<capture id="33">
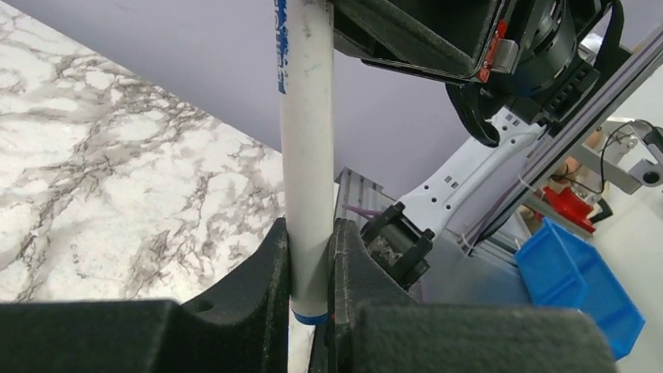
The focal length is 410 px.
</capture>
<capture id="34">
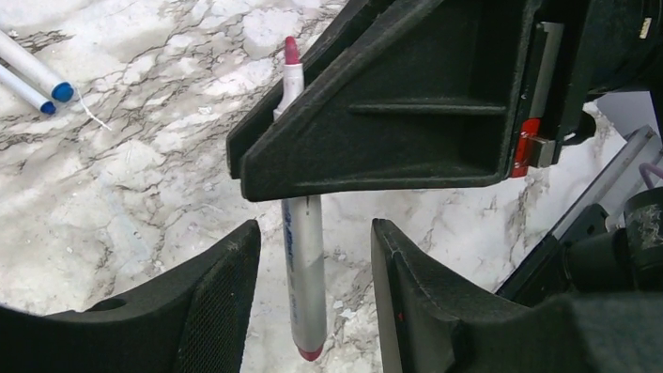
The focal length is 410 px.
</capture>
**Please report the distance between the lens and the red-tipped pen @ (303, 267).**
5.2 in

